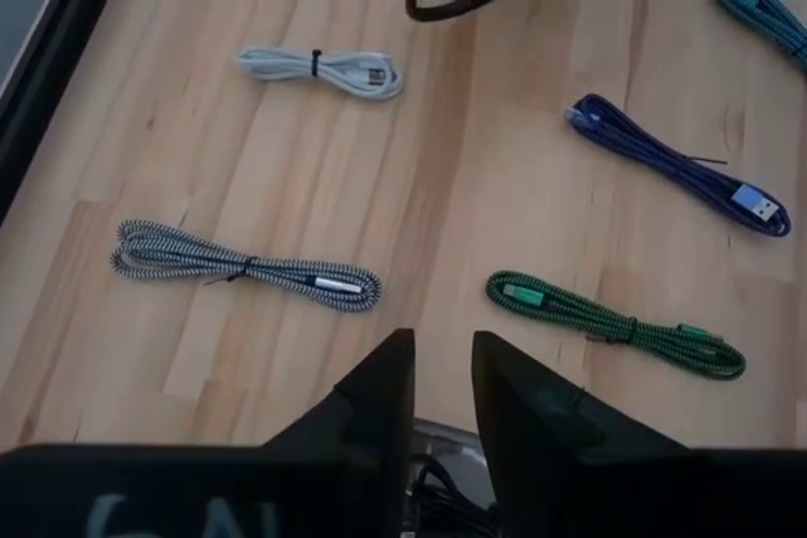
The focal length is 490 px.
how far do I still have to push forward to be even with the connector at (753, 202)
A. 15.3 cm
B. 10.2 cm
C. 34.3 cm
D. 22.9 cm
D

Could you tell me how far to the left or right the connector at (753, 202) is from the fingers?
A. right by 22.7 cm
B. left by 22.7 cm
A

